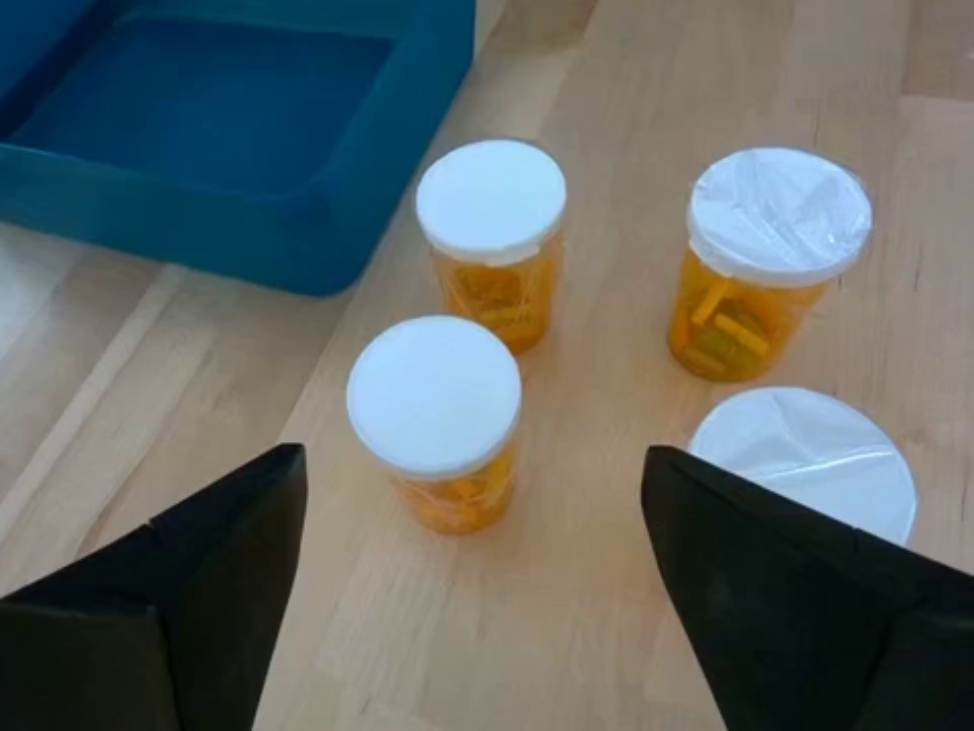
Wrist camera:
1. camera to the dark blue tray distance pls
34.5cm
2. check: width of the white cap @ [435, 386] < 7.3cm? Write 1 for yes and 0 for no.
1
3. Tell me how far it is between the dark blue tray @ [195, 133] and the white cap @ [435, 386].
24.9cm
